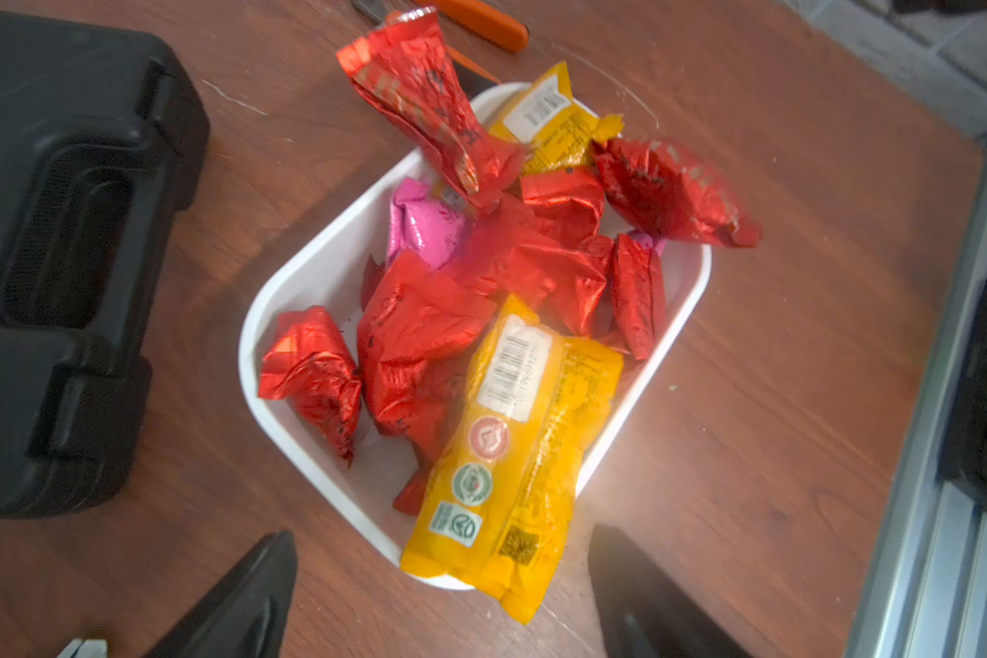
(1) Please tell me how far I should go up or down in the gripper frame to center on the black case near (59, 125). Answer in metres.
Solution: 0.085 metres up
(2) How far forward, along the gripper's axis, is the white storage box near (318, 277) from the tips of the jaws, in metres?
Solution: 0.116 metres
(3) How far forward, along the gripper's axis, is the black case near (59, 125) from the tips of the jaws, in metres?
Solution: 0.147 metres
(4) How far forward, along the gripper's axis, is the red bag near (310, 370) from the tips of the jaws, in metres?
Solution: 0.080 metres
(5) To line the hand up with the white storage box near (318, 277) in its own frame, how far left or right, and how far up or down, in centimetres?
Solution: 6.3 centimetres left and 2.1 centimetres up
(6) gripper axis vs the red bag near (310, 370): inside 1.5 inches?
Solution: nope
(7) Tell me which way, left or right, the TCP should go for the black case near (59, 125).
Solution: left
